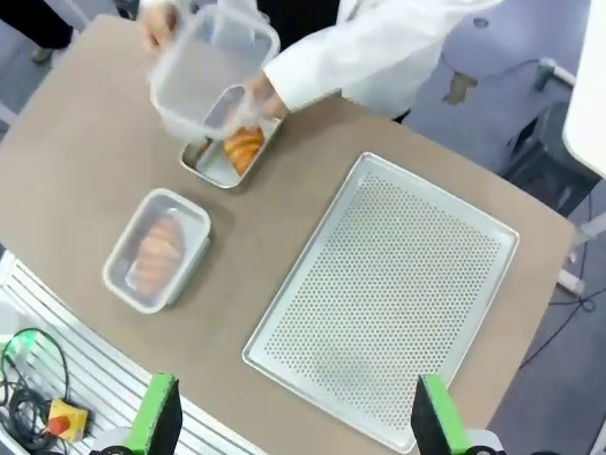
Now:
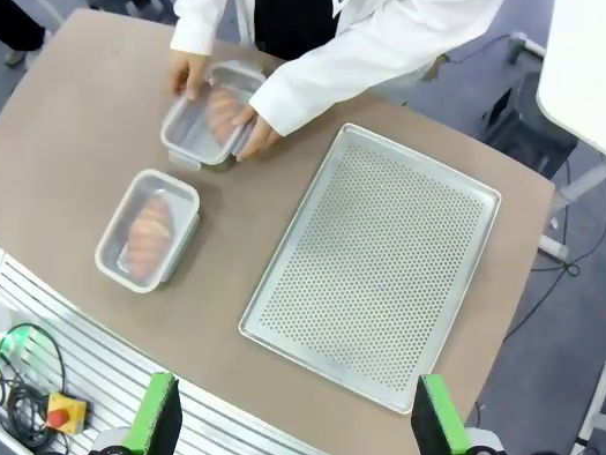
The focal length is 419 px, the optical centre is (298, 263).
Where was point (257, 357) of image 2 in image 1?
[259, 385]
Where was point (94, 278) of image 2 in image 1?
[101, 293]
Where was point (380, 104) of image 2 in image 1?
[401, 134]
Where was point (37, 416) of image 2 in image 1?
[39, 419]
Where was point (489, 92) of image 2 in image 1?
[515, 119]
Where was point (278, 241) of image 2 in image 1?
[288, 270]
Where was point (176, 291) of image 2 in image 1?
[182, 312]
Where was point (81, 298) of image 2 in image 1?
[87, 311]
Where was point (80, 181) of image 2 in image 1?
[93, 193]
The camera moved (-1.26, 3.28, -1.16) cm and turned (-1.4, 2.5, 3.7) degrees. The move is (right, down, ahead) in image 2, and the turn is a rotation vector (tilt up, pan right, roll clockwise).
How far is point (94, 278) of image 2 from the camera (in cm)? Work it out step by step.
Match in image 1: (101, 293)
Lens distortion: too large to triangulate
Estimated depth ≈ 70.7 cm
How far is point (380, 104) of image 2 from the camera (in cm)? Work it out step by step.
Match in image 1: (401, 134)
Lens distortion: too large to triangulate
Estimated depth ≈ 72.1 cm
